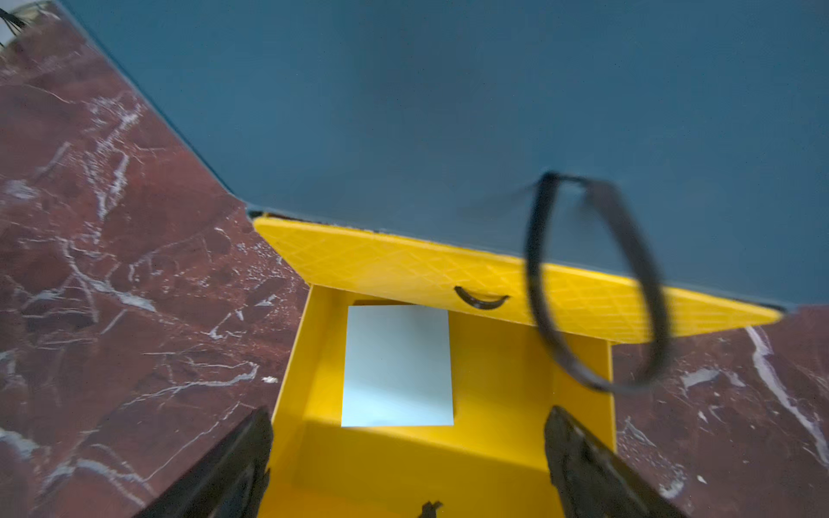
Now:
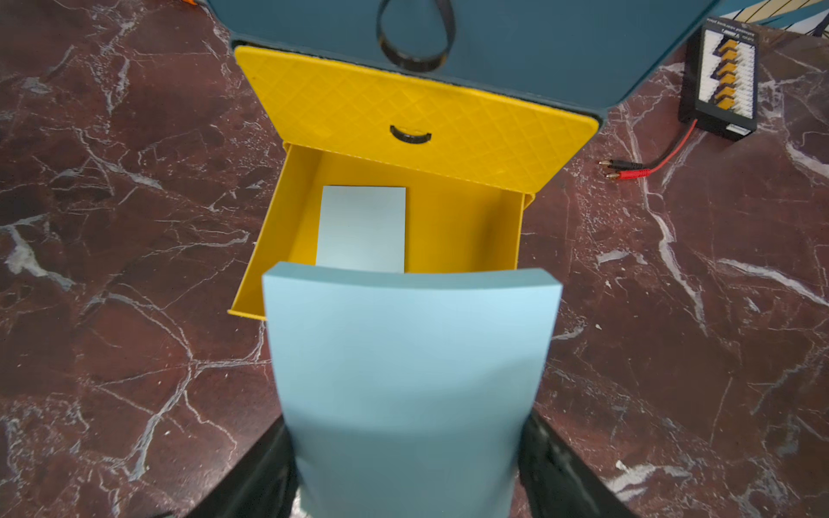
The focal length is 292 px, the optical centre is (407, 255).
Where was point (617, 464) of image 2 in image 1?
out of view
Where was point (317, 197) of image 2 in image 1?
[342, 319]
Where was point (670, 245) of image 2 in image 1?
[766, 359]
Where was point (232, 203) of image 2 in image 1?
[238, 326]
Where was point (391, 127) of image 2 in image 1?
[458, 288]
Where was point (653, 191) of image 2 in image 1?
hidden
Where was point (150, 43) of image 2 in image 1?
[153, 137]
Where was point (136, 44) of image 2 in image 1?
[137, 138]
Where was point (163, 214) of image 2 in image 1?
[155, 344]
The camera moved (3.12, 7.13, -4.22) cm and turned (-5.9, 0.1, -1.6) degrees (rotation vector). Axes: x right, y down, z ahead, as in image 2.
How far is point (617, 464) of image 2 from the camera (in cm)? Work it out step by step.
Same point in image 1: out of view, so can't triangulate
Estimated depth: about 23.3 cm
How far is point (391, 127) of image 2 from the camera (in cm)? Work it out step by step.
Same point in image 1: (458, 288)
Lens distortion: small, but non-square pixels can throw off triangulation
Estimated depth: about 17.3 cm
